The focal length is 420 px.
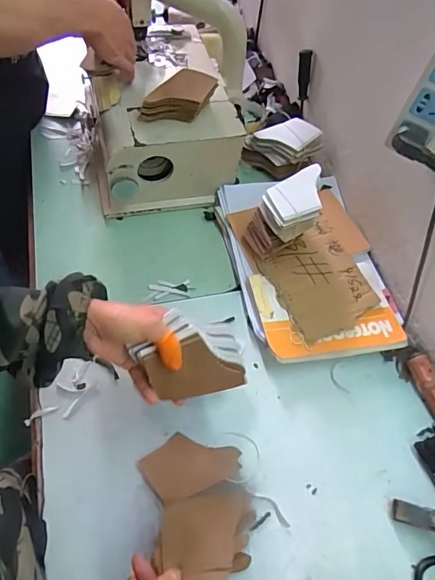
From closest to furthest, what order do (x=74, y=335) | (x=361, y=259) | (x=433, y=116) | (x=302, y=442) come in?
1. (x=74, y=335)
2. (x=433, y=116)
3. (x=302, y=442)
4. (x=361, y=259)

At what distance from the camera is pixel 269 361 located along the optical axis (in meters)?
0.62

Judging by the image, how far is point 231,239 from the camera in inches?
28.00

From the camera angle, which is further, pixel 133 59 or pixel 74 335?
pixel 133 59

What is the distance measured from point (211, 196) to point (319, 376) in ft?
1.16

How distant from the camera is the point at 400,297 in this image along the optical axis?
68.1 centimetres

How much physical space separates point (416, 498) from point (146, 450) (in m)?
0.34

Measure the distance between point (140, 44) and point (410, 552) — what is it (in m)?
0.86

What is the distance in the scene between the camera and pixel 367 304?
657mm

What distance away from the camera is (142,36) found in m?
0.73

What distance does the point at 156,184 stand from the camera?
706 mm

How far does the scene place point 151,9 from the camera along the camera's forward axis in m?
0.71

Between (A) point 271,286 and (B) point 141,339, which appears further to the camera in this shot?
(A) point 271,286

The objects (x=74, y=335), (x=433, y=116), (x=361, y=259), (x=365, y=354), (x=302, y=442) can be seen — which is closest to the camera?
(x=74, y=335)

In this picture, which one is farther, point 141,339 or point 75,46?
point 75,46

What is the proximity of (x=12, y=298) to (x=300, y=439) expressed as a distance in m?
0.40

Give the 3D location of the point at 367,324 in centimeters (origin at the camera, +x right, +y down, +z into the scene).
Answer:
(21.6, 4.8, 64.5)

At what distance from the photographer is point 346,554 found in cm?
51.6

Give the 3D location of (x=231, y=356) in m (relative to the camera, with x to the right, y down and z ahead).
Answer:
(0.014, 0.073, 0.484)

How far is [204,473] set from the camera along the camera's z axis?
534 mm

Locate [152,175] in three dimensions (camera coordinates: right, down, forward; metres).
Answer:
(-0.113, -0.197, 0.707)

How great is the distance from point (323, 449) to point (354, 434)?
0.05m
